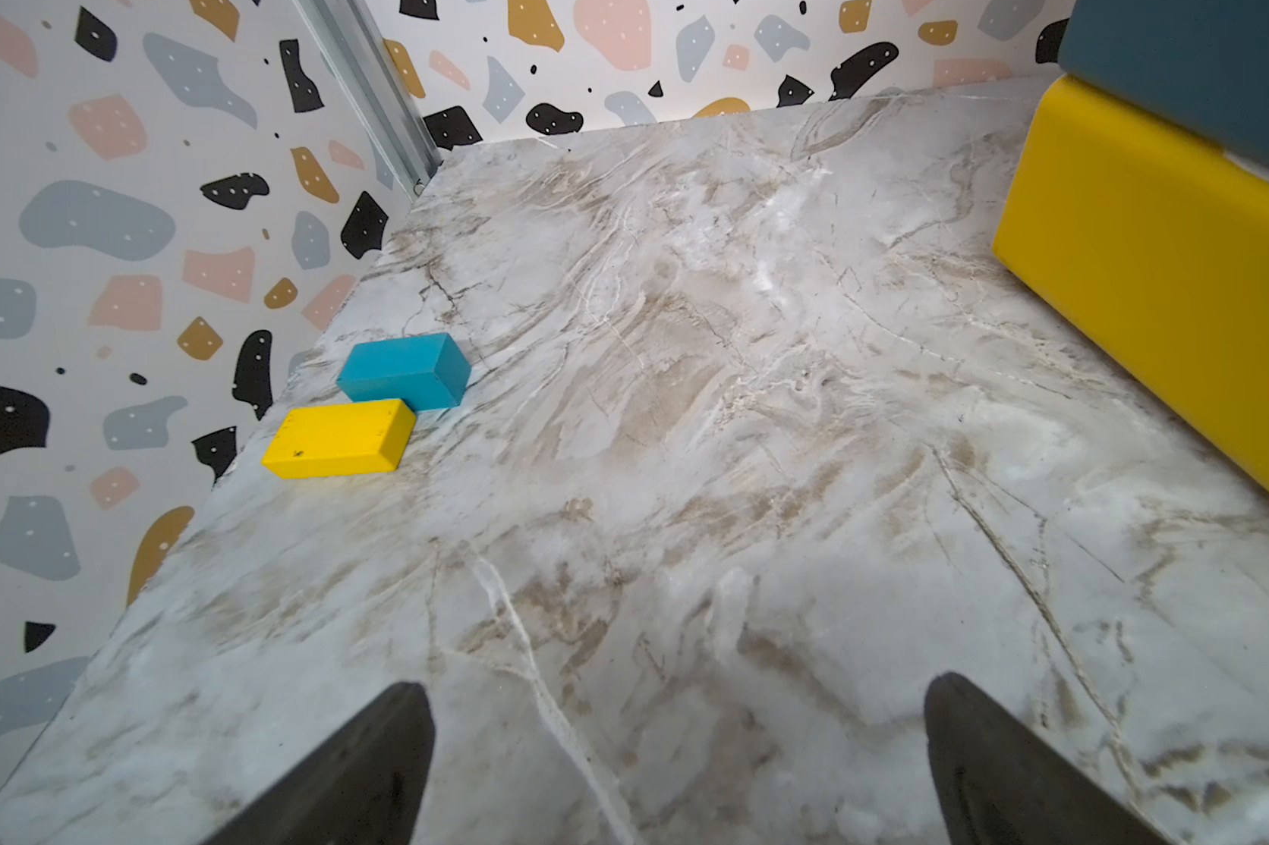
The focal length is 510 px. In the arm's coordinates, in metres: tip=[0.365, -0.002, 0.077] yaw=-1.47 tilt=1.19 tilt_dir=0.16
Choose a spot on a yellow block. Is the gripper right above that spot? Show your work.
Yellow block: at (1248, 298)
Going straight down, the gripper lands at: (712, 762)
Gap right in the picture ~ 0.162 m
Gap up in the picture ~ 0.091 m
Picture right, in the arm's axes = (cos(yaw), sin(yaw)) = (cos(-1.47), sin(-1.47)) = (0.101, -0.995)
Picture up, in the arm's axes = (-sin(yaw), cos(yaw)) = (0.995, 0.101)
Move = gap right * picture right + gap up * picture up = 0.162 * (0.101, -0.995) + 0.091 * (0.995, 0.101) = (0.107, -0.152) m
Target = tip + move = (0.365, -0.002) + (0.107, -0.152) = (0.472, -0.154) m
Distance to move = sqrt(0.107**2 + (-0.152)**2) = 0.186 m
Lined up (within 0.02 m)? 0.186 >= 0.02, so no
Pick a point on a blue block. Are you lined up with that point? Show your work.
Blue block: at (419, 368)
Going straight down, the gripper lands at: (712, 762)
Gap right in the picture ~ -0.122 m
Gap up in the picture ~ 0.137 m
Picture right, in the arm's axes = (cos(yaw), sin(yaw)) = (cos(-1.47), sin(-1.47)) = (0.101, -0.995)
Picture up, in the arm's axes = (-sin(yaw), cos(yaw)) = (0.995, 0.101)
Move = gap right * picture right + gap up * picture up = -0.122 * (0.101, -0.995) + 0.137 * (0.995, 0.101) = (0.124, 0.135) m
Target = tip + move = (0.365, -0.002) + (0.124, 0.135) = (0.489, 0.133) m
Distance to move = sqrt(0.124**2 + 0.135**2) = 0.183 m
Lined up (within 0.02 m)? 0.183 >= 0.02, so no
